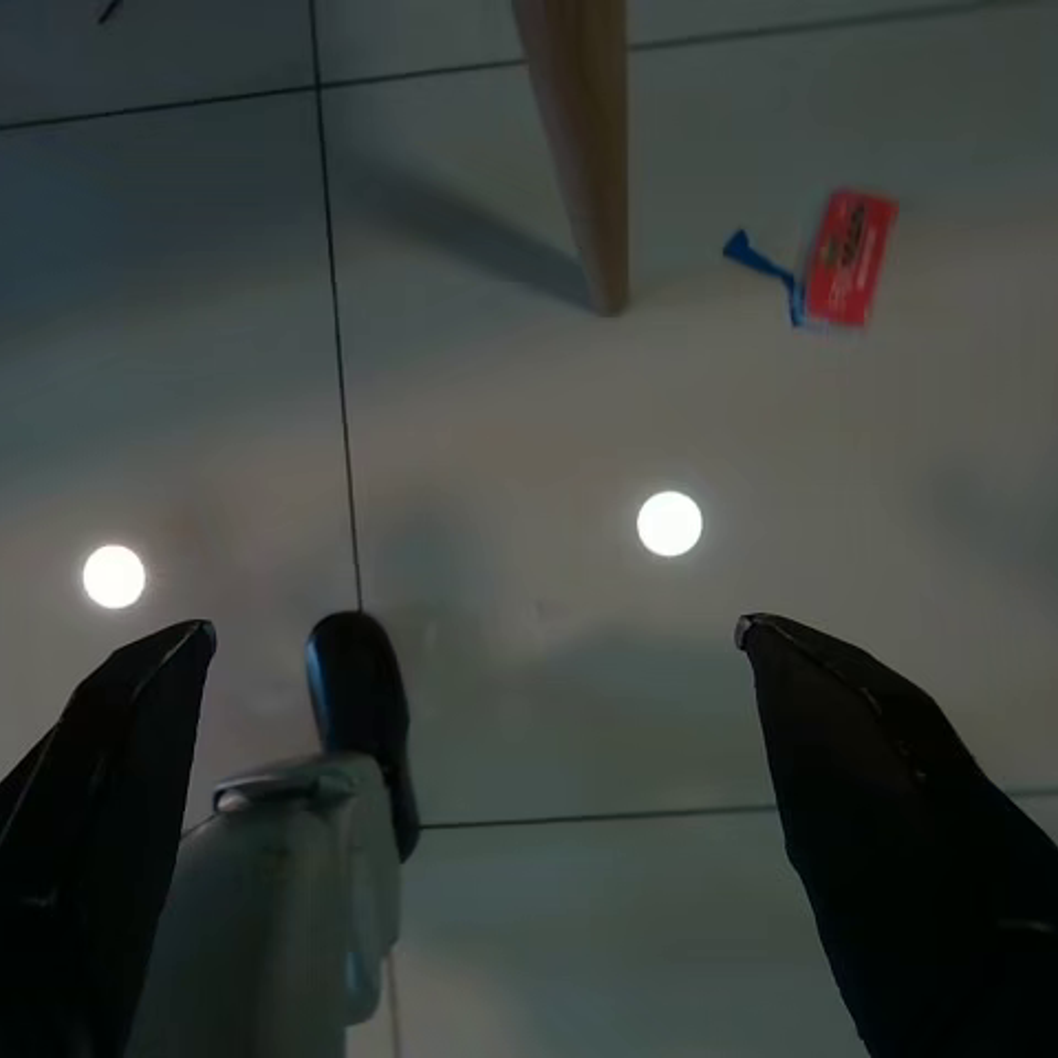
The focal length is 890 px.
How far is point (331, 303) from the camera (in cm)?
69.4
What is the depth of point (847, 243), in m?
0.65
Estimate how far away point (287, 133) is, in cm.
70.5
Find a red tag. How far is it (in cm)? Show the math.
Pixel: (849, 252)
Endpoints: (829, 323), (865, 194)
Apparent span = √((865 - 829)² + (323 - 194)²) = 134 px
True span ≈ 9.9 cm
Distance from the camera = focal length × true span / apparent span = 890 × 9.9 / 134 = 65.8 cm
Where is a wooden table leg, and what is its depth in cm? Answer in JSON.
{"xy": [574, 38], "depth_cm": 35.0}
